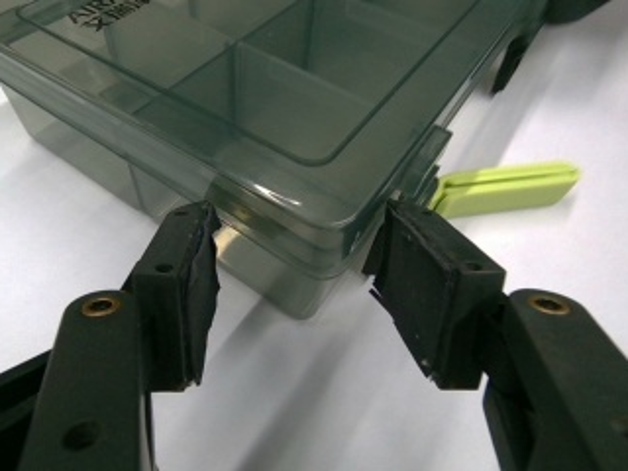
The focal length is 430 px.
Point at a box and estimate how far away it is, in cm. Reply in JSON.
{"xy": [269, 104], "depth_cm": 10.6}
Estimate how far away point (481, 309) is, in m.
0.07
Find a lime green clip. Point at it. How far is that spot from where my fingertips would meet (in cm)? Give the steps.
Where the fingertips would meet: pixel (308, 243), depth ≈ 11.2 cm
Lime green clip: pixel (517, 187), depth ≈ 14.6 cm
Forward = object depth - fingertip depth = 14.6 - 11.2 = 3.4 cm
Right of the fingertips ≈ 7.5 cm
Down from the fingertips ≈ -1.9 cm
Total distance = sqrt(forward^2 + right^2 + down^2) = sqrt(3.4^2 + 7.5^2 + (-1.9)^2) = 8.5 cm
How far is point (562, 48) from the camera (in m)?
0.22
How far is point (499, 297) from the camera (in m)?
0.07
